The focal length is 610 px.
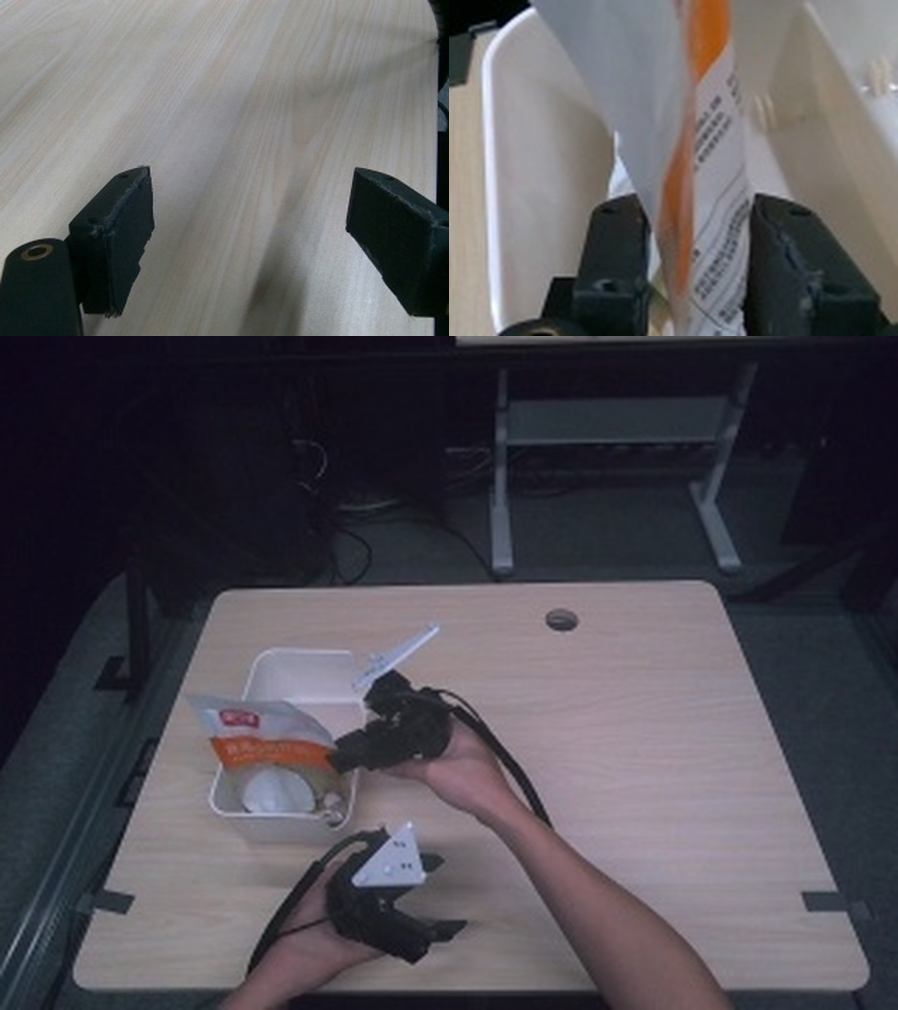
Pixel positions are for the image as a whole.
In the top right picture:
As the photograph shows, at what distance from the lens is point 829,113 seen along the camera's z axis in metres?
0.263

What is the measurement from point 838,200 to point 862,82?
59mm

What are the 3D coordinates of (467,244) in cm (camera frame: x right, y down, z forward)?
(-9.7, 3.6, 28.0)

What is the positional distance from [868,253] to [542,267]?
0.122m

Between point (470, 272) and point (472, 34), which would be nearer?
point (470, 272)

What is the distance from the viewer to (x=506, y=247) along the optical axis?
0.524 feet

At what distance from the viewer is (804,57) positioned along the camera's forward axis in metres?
0.253

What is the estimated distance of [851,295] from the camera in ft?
0.242

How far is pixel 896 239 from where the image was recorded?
0.218 meters

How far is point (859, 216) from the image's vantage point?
0.239 meters

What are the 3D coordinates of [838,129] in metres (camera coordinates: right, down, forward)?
(0.067, -0.015, 0.258)

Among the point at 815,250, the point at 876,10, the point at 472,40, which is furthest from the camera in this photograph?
the point at 472,40

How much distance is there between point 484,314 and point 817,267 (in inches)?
8.19

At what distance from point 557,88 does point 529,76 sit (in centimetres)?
1.5

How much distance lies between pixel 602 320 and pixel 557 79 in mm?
171

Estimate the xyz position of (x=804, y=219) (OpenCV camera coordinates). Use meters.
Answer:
(0.020, 0.008, 0.094)

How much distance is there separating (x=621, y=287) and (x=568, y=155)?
6.43 inches

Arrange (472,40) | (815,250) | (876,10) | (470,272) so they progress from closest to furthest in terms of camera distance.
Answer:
1. (815,250)
2. (876,10)
3. (470,272)
4. (472,40)

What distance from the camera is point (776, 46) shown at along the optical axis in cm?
24.7

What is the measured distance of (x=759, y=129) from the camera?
273 millimetres

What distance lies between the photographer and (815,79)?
26.0 centimetres

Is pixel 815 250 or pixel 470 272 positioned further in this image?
pixel 470 272
